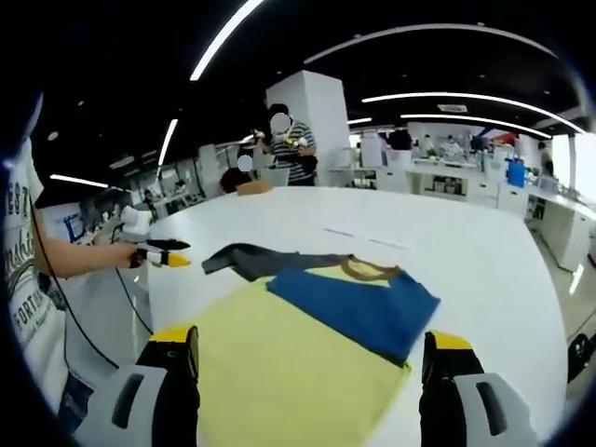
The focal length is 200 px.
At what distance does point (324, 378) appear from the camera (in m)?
0.20

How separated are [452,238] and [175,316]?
28.68 inches

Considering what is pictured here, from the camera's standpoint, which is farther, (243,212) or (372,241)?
(243,212)

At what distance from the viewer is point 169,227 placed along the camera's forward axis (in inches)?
41.98

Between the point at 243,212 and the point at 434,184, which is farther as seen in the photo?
the point at 434,184

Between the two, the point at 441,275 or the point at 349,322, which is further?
the point at 441,275

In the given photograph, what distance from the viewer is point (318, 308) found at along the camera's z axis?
31.5 centimetres

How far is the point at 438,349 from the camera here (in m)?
0.07

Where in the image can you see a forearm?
(79, 256)

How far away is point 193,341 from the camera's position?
85 millimetres

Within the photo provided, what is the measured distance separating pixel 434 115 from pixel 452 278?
227.24 inches

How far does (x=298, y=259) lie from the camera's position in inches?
19.00

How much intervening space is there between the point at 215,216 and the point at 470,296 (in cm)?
117.2

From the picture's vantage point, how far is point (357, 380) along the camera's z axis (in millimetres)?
189

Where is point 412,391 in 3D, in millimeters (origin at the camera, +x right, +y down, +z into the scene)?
(120, 176, 154)

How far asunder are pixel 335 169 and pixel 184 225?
7.627 ft

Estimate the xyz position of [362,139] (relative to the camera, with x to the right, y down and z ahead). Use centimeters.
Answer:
(72.1, -133.0, 230.6)

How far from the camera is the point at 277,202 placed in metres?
1.11
